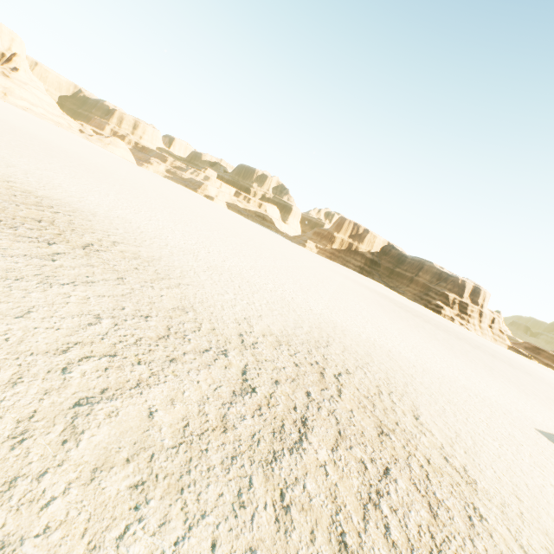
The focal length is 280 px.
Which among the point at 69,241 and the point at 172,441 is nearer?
the point at 172,441

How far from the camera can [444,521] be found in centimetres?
292

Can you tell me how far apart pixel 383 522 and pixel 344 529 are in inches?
20.3

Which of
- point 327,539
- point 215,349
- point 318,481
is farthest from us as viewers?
point 215,349

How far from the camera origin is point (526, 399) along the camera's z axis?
1298 cm

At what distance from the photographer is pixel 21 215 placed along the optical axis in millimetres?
5457

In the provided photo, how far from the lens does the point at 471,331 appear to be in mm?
70688

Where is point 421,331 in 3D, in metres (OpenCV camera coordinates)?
(10.51, 3.92, 20.08)

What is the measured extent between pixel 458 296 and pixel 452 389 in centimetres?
8523

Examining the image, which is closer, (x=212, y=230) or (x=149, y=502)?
(x=149, y=502)

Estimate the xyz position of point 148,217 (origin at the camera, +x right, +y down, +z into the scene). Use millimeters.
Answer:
(-5456, -2517, 11758)

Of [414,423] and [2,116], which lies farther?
[2,116]

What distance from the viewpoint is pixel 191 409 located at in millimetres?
2748

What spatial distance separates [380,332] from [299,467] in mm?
9837

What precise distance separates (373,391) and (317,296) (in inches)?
302

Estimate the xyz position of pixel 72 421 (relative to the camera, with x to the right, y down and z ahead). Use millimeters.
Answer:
(-1545, 1087, 2090)

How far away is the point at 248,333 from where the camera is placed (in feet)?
16.9

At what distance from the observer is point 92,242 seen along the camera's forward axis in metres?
5.84

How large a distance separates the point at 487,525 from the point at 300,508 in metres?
2.57

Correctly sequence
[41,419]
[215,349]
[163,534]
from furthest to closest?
[215,349] → [41,419] → [163,534]

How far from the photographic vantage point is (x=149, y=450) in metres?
2.15

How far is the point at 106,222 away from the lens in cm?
788

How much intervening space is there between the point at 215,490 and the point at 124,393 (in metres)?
1.18
